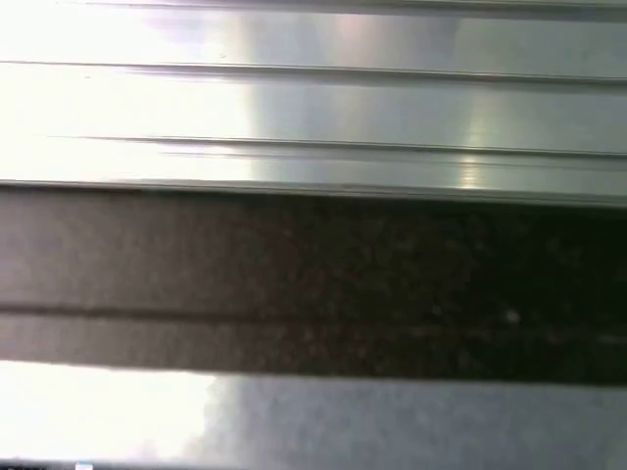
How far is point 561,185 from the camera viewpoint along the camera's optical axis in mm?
205

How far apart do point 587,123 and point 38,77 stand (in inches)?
11.56

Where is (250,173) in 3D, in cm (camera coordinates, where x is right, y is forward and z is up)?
(-3.3, 20.9, 3.7)

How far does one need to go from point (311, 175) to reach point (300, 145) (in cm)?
1.8

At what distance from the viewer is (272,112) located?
207mm

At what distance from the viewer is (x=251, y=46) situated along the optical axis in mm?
206

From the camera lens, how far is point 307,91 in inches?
8.12

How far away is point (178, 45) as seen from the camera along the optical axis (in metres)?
0.207

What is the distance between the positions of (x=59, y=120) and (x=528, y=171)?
0.832 ft

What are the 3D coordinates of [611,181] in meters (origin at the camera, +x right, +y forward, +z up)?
(0.160, 0.205, 0.033)

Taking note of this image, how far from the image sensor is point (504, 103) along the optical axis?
20.4cm

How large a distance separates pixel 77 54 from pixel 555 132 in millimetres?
259

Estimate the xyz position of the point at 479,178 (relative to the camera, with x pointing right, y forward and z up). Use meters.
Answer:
(0.090, 0.207, 0.034)

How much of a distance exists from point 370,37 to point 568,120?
0.113 m

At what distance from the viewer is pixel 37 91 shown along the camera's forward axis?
0.679 feet

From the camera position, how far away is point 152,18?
207 millimetres

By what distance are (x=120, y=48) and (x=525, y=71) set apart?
21.7cm

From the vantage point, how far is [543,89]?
20.3cm
